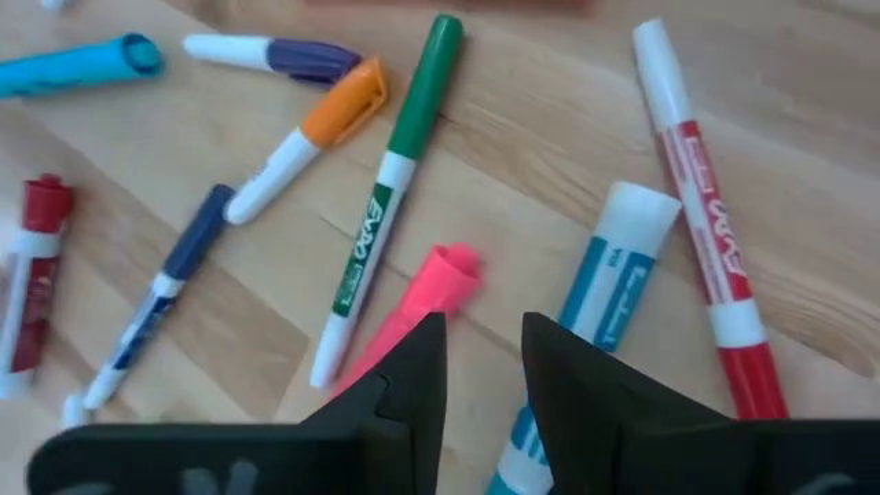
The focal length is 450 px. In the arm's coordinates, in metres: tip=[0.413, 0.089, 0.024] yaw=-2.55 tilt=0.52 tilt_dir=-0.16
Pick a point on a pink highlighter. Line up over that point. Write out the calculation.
Pink highlighter: at (444, 283)
Going straight down, the gripper lands at: (518, 305)
Gap right in the picture ≈ -0.020 m
Gap up in the picture ≈ 0.008 m
Picture right, in the arm's axes = (cos(yaw), sin(yaw)) = (cos(-2.55), sin(-2.55)) = (-0.830, -0.558)
Picture up, in the arm's axes = (-sin(yaw), cos(yaw)) = (0.558, -0.830)
Move = gap right × picture right + gap up × picture up = -0.020 × (-0.830, -0.558) + 0.008 × (0.558, -0.830) = (0.021, 0.005) m
Target = tip + move = (0.413, 0.089) + (0.021, 0.005) = (0.434, 0.094) m
Length of the move = √(0.021² + 0.005²) = 0.022 m
Already lined up (within 0.02 m)? 0.022 ≥ 0.02, so no
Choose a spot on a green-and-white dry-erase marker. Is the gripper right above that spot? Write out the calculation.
Green-and-white dry-erase marker: at (414, 125)
Going straight down, the gripper lands at: (518, 305)
Gap right in the picture ≈ -0.033 m
Gap up in the picture ≈ 0.058 m
Picture right, in the arm's axes = (cos(yaw), sin(yaw)) = (cos(-2.55), sin(-2.55)) = (-0.830, -0.558)
Picture up, in the arm's axes = (-sin(yaw), cos(yaw)) = (0.558, -0.830)
Move = gap right × picture right + gap up × picture up = -0.033 × (-0.830, -0.558) + 0.058 × (0.558, -0.830) = (0.060, -0.030) m
Target = tip + move = (0.413, 0.089) + (0.060, -0.030) = (0.473, 0.059) m
Length of the move = √(0.060² + (-0.030)²) = 0.067 m
Lined up (within 0.02 m)? 0.067 ≥ 0.02, so no
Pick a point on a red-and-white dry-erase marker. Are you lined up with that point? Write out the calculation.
Red-and-white dry-erase marker: at (740, 337)
Going straight down, the gripper lands at: (518, 305)
Gap right in the picture ≈ 0.059 m
Gap up in the picture ≈ -0.004 m
Picture right, in the arm's axes = (cos(yaw), sin(yaw)) = (cos(-2.55), sin(-2.55)) = (-0.830, -0.558)
Picture up, in the arm's axes = (-sin(yaw), cos(yaw)) = (0.558, -0.830)
Move = gap right × picture right + gap up × picture up = 0.059 × (-0.830, -0.558) + (-0.004) × (0.558, -0.830) = (-0.051, -0.030) m
Target = tip + move = (0.413, 0.089) + (-0.051, -0.030) = (0.362, 0.059) m
Length of the move = √((-0.051)² + (-0.030)²) = 0.059 m
Lined up (within 0.02 m)? 0.059 ≥ 0.02, so no
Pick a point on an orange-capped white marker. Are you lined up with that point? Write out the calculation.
Orange-capped white marker: at (355, 96)
Going straight down, the gripper lands at: (518, 305)
Gap right in the picture ≈ -0.056 m
Gap up in the picture ≈ 0.071 m
Picture right, in the arm's axes = (cos(yaw), sin(yaw)) = (cos(-2.55), sin(-2.55)) = (-0.830, -0.558)
Picture up, in the arm's axes = (-sin(yaw), cos(yaw)) = (0.558, -0.830)
Move = gap right × picture right + gap up × picture up = -0.056 × (-0.830, -0.558) + 0.071 × (0.558, -0.830) = (0.086, -0.028) m
Target = tip + move = (0.413, 0.089) + (0.086, -0.028) = (0.499, 0.061) m
Length of the move = √(0.086² + (-0.028)²) = 0.090 m
Lined up (within 0.02 m)? 0.090 ≥ 0.02, so no
